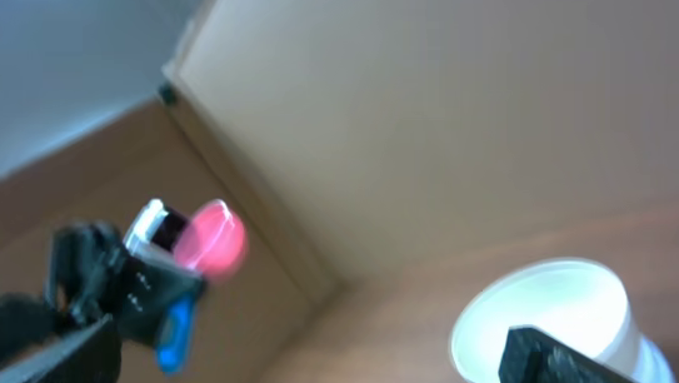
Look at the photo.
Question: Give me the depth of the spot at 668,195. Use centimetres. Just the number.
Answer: 57.3

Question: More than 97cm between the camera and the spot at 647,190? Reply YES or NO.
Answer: NO.

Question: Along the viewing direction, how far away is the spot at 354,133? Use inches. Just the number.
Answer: 34.3

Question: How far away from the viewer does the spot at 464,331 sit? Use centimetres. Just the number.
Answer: 45.6

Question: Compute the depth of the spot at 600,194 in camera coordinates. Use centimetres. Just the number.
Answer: 62.6

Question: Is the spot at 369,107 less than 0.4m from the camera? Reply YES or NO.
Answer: NO.

